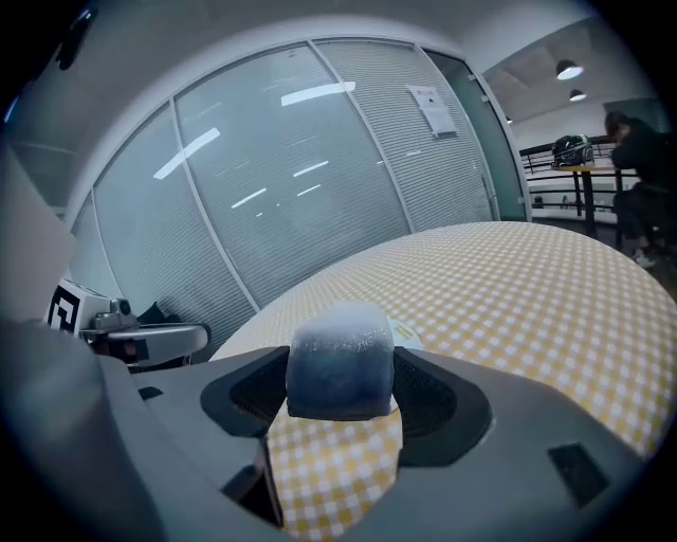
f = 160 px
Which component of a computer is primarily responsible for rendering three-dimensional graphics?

The graphics processing unit.

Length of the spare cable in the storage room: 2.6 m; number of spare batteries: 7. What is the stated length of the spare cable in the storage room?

The stated length of the spare cable is 2.6 m.

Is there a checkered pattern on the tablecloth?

Yes, the tablecloth has a yellow and white checkered pattern.

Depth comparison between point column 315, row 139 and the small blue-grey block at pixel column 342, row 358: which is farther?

Point column 315, row 139.

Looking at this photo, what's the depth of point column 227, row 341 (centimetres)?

About 45.8 cm.

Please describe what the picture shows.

The picture shows a fisheye view of a gripper holding a blue-grey object over a checkered tablecloth, with a glass partition behind it and a person seated at a table on the right.

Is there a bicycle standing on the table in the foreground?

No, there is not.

